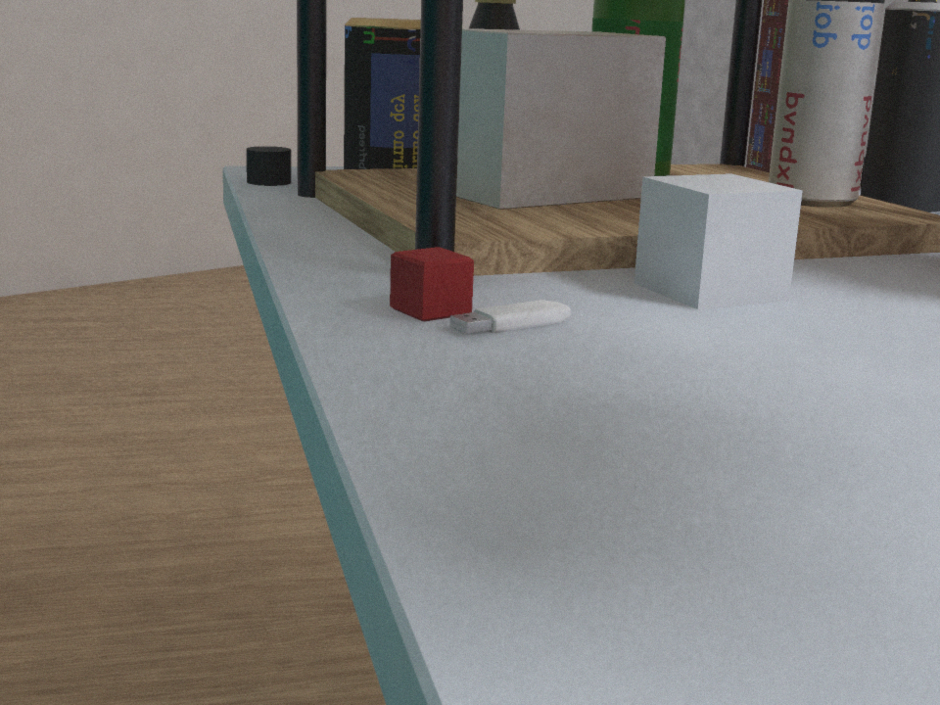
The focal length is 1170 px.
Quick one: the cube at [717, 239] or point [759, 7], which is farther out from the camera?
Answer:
Point [759, 7]
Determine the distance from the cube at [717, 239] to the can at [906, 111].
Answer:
0.31 meters
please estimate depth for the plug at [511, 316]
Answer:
0.46 meters
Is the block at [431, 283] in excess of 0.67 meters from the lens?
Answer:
No
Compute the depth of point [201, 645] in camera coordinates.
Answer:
1.43 meters
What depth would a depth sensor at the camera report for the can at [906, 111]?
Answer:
0.74 meters
